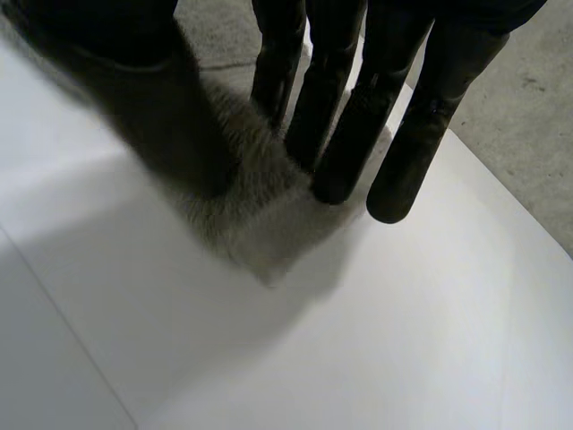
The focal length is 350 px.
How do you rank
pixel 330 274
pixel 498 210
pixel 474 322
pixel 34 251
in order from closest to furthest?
pixel 34 251 < pixel 330 274 < pixel 474 322 < pixel 498 210

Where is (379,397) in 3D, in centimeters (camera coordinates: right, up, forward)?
(3.7, -7.1, 13.4)

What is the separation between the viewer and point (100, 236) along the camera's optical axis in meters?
0.106

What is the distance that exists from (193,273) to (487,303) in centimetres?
20.9

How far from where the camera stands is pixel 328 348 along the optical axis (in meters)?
0.133

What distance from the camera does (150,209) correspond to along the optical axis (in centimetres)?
12.2

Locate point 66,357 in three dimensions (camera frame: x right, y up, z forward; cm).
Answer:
(-5.4, -3.6, 8.7)

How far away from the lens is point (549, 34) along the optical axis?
0.430m

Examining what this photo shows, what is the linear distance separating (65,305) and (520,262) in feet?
1.220

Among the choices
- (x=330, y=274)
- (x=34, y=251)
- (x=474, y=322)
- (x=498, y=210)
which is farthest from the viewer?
(x=498, y=210)

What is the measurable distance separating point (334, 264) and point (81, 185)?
0.105 metres

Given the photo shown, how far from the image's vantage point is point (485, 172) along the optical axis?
0.486 m

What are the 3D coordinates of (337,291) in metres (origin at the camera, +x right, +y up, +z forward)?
(0.023, -0.034, 0.153)

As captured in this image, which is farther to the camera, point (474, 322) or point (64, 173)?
point (474, 322)

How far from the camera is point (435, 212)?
27.1 centimetres

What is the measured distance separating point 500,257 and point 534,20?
0.331 metres

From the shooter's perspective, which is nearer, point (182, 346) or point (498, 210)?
point (182, 346)

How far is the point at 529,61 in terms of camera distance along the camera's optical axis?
44.8 centimetres

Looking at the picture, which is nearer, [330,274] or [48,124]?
[48,124]

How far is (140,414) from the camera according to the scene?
0.287 feet

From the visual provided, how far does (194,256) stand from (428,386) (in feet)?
0.383

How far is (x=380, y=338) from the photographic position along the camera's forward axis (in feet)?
0.501

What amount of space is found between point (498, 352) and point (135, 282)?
0.209m
